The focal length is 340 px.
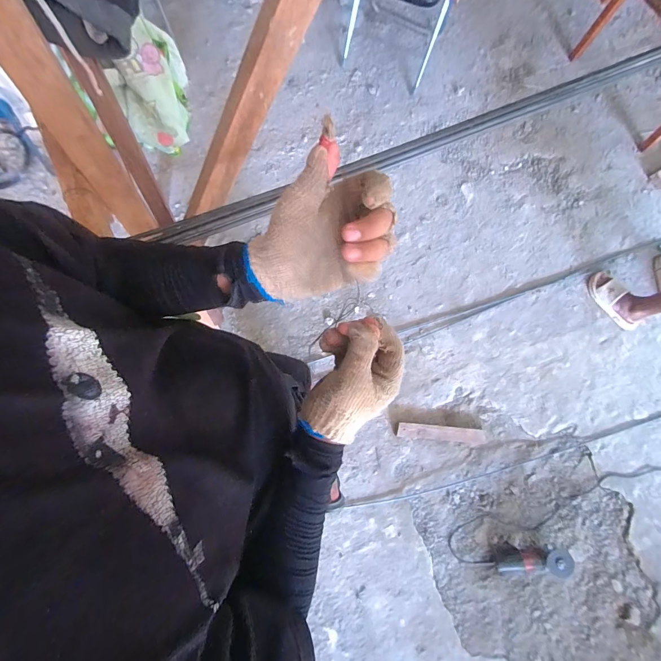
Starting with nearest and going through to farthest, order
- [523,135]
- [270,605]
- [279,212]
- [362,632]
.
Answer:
[279,212], [270,605], [362,632], [523,135]

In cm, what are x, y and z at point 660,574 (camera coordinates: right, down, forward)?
(124.2, 92.0, 126.5)

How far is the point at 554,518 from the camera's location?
52.55 inches

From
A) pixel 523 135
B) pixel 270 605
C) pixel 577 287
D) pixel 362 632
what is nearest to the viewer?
pixel 270 605

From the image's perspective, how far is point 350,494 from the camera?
1.337 metres

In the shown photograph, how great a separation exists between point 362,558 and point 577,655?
81.9 centimetres

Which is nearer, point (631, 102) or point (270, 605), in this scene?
point (270, 605)

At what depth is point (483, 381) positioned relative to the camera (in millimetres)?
1452

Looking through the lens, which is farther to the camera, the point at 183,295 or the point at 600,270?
the point at 600,270

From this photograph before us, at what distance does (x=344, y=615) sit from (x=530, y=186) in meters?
2.075

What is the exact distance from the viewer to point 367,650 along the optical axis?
1.221 metres

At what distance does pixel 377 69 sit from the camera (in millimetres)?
1822

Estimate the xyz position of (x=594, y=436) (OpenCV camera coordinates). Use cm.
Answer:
(111.5, 45.0, 142.3)

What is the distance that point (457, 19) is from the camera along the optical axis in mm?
1952

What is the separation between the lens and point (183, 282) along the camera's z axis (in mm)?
346

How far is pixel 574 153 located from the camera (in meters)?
1.754

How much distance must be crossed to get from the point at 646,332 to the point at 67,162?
207.5 cm

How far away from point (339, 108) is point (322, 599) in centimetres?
227.4

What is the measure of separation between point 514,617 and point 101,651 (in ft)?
5.373

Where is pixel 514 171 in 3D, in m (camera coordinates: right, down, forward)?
(0.941, -0.814, 1.719)

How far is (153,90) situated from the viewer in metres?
0.898

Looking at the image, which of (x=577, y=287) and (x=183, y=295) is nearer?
(x=183, y=295)

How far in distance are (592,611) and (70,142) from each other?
204.3cm
